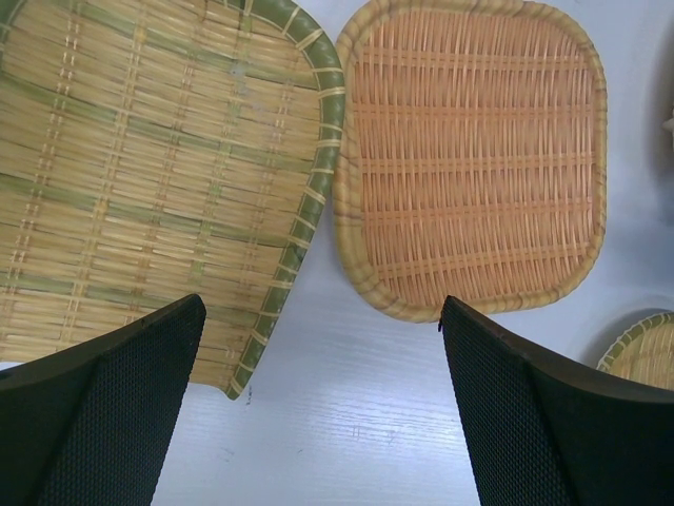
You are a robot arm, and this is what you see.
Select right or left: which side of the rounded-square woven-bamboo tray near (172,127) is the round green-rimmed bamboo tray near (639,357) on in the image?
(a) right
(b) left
(a)

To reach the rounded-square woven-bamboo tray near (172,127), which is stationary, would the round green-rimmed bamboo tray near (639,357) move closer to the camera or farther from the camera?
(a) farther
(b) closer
(b)

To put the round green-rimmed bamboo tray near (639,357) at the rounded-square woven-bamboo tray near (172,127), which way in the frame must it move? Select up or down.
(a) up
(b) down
(a)

